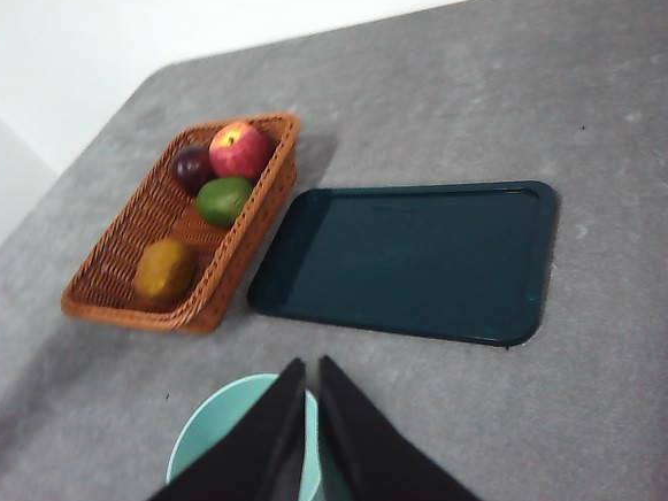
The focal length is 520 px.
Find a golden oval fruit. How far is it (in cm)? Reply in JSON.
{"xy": [164, 270], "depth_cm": 52.6}
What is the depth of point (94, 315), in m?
0.503
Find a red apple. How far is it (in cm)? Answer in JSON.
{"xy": [238, 149], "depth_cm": 56.8}
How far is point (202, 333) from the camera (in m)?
0.511
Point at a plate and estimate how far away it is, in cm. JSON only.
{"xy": [415, 261], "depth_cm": 45.7}
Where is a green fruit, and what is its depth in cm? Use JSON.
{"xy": [225, 200], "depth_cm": 54.8}
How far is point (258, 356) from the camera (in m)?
0.467
